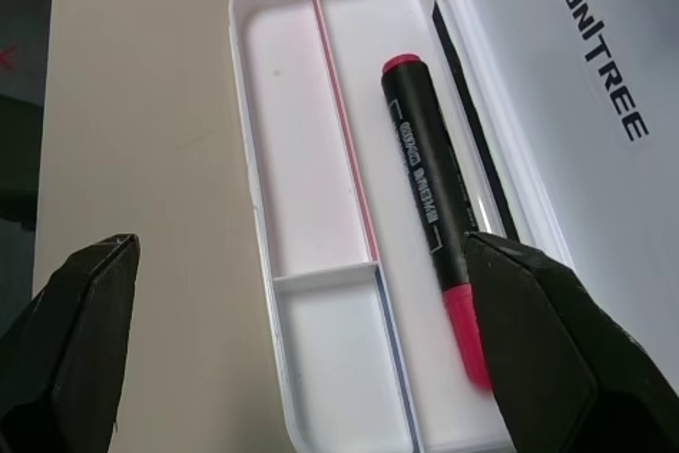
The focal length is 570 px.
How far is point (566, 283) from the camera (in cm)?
9.3
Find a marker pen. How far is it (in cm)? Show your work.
Location: (436, 211)
Endpoints: (424, 230), (471, 216)
Apparent size = √((471 − 424)² + (230 − 216)²) = 49 px
Actual size ≈ 1.6 cm
Depth = focal length × actual size ÷ apparent size = 570 × 1.6 ÷ 49 = 18.6 cm
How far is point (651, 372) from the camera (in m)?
0.08
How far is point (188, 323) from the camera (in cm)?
19.7
